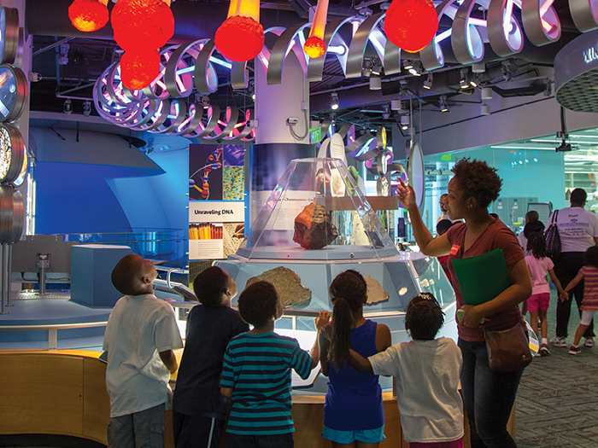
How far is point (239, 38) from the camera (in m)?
2.27
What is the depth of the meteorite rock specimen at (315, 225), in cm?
331.1
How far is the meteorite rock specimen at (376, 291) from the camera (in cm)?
287.7
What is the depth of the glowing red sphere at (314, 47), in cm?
322.9
